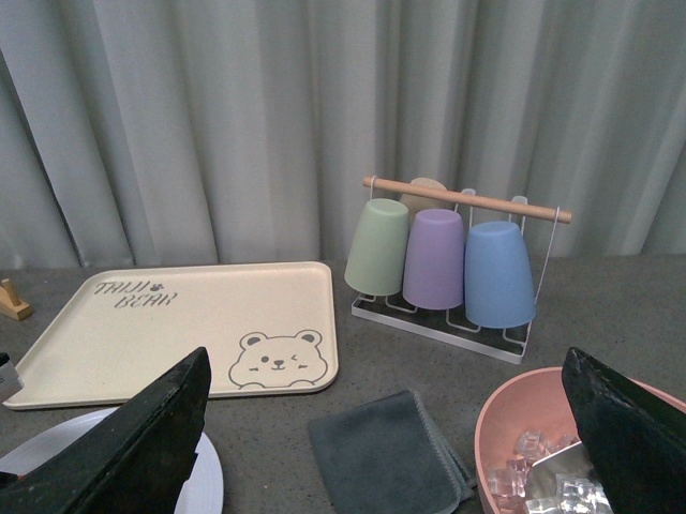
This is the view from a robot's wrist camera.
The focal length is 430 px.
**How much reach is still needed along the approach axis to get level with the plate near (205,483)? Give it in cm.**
Looks like 14.4 centimeters.

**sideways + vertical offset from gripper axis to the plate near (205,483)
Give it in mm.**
Move 128 millimeters to the left and 278 millimeters down.

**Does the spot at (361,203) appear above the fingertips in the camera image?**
Yes.

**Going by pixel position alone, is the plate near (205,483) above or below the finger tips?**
The plate near (205,483) appears below the finger tips in the image.

